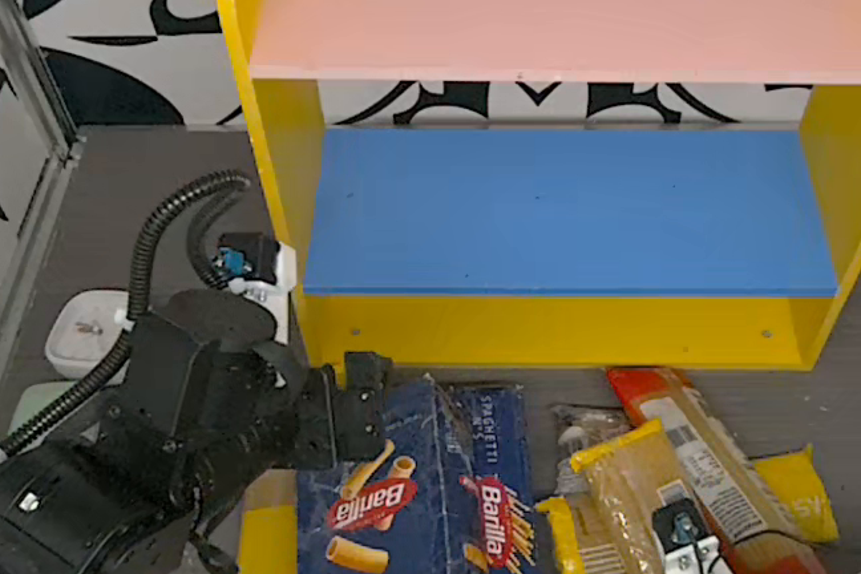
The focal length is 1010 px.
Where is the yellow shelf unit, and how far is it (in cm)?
(591, 137), 126.7 cm
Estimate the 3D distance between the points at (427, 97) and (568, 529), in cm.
58.9
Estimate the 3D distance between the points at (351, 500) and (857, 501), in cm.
46.9
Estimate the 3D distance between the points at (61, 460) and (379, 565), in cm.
35.7
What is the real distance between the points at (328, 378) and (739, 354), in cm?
54.5
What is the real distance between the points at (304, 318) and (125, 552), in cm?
50.2
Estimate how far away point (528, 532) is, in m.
0.850
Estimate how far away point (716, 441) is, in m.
0.905
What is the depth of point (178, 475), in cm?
51.2
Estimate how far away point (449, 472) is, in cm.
81.3
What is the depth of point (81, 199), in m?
1.203
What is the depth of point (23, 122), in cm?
122.4
